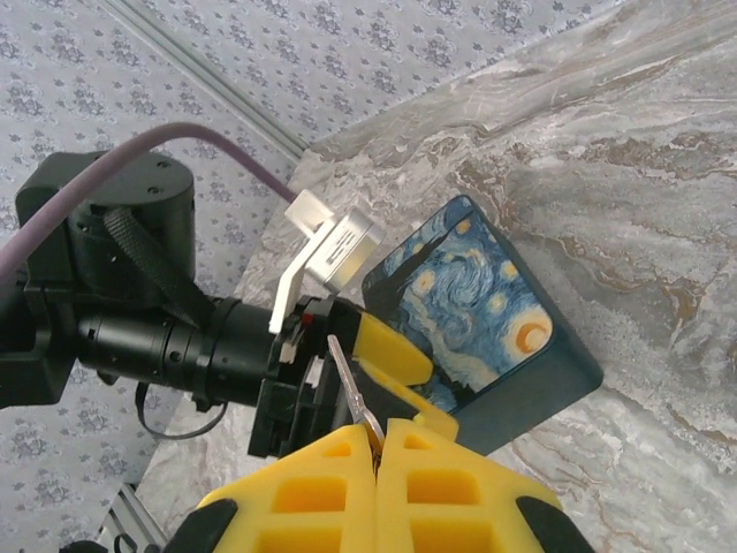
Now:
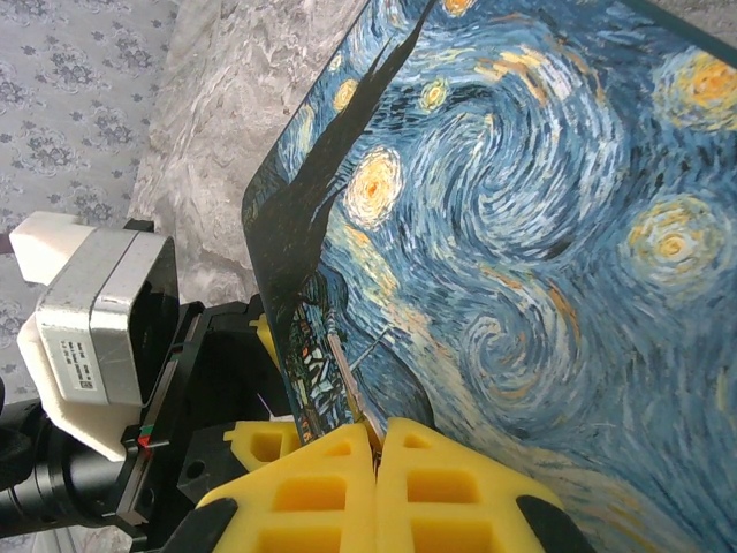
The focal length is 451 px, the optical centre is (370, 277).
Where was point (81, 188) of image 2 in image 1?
[204, 269]
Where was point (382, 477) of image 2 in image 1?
on the gripper
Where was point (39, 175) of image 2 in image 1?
hidden
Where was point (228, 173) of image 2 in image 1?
hidden
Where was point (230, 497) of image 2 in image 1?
on the gripper
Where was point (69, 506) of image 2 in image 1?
moved
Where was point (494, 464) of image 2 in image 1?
on the gripper
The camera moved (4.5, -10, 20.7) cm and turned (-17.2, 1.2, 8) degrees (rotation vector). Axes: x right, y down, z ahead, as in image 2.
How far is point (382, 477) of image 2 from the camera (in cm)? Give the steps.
Same point in image 1: it moves with the camera, so can't triangulate
Depth ≈ 6.9 cm
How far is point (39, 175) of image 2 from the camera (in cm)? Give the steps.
Same point in image 1: hidden, so can't triangulate
Depth ≈ 59.0 cm
